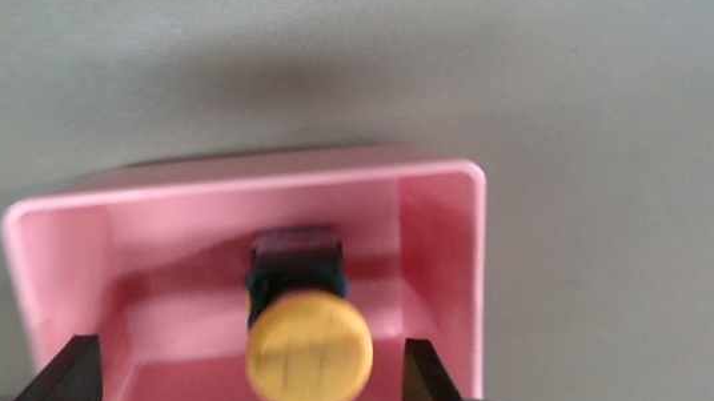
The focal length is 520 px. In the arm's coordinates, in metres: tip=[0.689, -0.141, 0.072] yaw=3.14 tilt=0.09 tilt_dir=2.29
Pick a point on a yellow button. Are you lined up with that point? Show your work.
Yellow button: at (309, 348)
Spot straight below the gripper: (257, 352)
Offset right in the image ~ 0.016 m
Offset up in the image ~ 0.006 m
Image right, in the arm's axes = (cos(yaw), sin(yaw)) = (cos(3.14), sin(3.14)) = (-1.000, 0.002)
Image up, in the arm's axes = (-sin(yaw), cos(yaw)) = (-0.002, -1.000)
Move = offset right * image right + offset up * image up = 0.016 * (-1.000, 0.002) + 0.006 * (-0.002, -1.000) = (-0.016, -0.006) m
Target = tip + move = (0.689, -0.141) + (-0.016, -0.006) = (0.673, -0.147) m
Length of the move = sqrt((-0.016)**2 + (-0.006)**2) = 0.017 m
Lined up (within 0.02 m)? 0.017 < 0.02, so yes
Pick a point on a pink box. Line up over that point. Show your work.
Pink box: at (132, 259)
Spot straight below the gripper: (257, 352)
Offset right in the image ~ -0.054 m
Offset up in the image ~ 0.007 m
Image right, in the arm's axes = (cos(yaw), sin(yaw)) = (cos(3.14), sin(3.14)) = (-1.000, 0.002)
Image up, in the arm's axes = (-sin(yaw), cos(yaw)) = (-0.002, -1.000)
Move = offset right * image right + offset up * image up = -0.054 * (-1.000, 0.002) + 0.007 * (-0.002, -1.000) = (0.054, -0.007) m
Target = tip + move = (0.689, -0.141) + (0.054, -0.007) = (0.743, -0.148) m
Length of the move = sqrt(0.054**2 + (-0.007)**2) = 0.054 m
Lined up before moving (within 0.02 m)? 0.054 >= 0.02, so no
